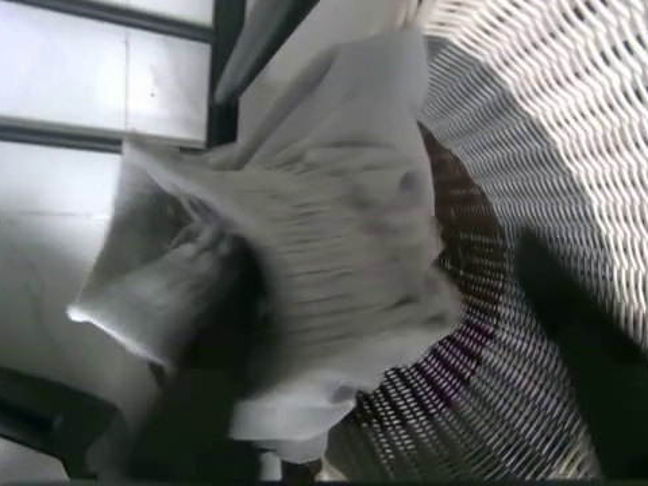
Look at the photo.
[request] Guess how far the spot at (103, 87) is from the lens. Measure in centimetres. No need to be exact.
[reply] 52 centimetres
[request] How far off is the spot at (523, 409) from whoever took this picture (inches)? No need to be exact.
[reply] 19 inches
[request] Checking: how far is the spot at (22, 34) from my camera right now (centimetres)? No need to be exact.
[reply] 49 centimetres
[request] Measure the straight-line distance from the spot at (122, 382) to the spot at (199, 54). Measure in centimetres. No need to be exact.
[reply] 43 centimetres
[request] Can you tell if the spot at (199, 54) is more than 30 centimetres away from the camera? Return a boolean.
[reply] true
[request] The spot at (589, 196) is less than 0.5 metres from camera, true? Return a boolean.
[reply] true
